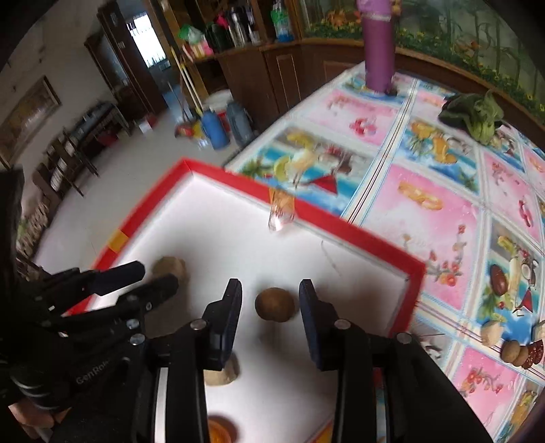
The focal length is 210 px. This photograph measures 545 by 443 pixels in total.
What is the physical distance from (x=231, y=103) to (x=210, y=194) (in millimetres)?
1436

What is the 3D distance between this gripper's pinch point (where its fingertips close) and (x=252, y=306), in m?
0.03

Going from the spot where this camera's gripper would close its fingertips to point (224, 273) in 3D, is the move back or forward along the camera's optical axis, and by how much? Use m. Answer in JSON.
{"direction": "forward", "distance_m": 0.035}

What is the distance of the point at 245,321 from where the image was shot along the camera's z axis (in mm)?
141

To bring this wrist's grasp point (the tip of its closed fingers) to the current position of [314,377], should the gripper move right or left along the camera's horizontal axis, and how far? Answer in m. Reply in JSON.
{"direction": "right", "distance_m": 0.028}

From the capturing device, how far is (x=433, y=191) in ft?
0.56

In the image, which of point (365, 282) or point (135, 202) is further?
point (135, 202)

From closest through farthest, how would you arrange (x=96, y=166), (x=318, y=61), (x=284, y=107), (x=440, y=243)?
(x=440, y=243)
(x=318, y=61)
(x=284, y=107)
(x=96, y=166)

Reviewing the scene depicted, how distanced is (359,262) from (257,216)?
0.10 m

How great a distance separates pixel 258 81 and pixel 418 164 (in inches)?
52.92

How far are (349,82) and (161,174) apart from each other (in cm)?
172.8

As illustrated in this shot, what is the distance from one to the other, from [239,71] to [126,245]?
1457 millimetres

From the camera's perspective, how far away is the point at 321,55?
0.88 metres

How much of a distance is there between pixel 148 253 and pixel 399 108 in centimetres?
42.1

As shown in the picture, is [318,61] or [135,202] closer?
[318,61]

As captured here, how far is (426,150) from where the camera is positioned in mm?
202

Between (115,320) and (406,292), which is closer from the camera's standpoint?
(115,320)

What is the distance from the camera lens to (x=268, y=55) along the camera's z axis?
3.092 ft

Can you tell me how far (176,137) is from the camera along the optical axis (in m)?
1.95

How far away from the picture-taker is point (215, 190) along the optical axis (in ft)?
0.70

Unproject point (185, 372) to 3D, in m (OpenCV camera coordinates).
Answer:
(-0.025, 0.042, 0.048)

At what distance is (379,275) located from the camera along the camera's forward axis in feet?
0.45

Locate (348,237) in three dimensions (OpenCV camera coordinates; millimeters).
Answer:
(57, 5, 146)

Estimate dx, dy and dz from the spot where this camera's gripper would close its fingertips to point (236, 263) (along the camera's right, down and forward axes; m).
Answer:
(-0.029, -0.010, 0.038)

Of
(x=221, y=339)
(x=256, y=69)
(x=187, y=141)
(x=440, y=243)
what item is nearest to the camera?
(x=221, y=339)

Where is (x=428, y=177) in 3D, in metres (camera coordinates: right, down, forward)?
(0.179, -0.060, 0.182)

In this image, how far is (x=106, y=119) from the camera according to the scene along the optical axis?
6.896ft
